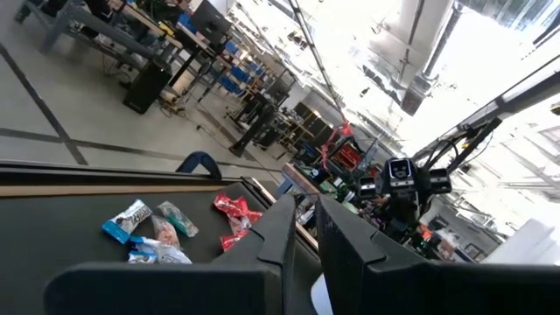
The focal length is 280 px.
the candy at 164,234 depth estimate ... 0.40 metres
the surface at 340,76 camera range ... 4.86 metres
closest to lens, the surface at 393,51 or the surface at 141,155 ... the surface at 141,155
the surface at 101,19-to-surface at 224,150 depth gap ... 1.42 metres
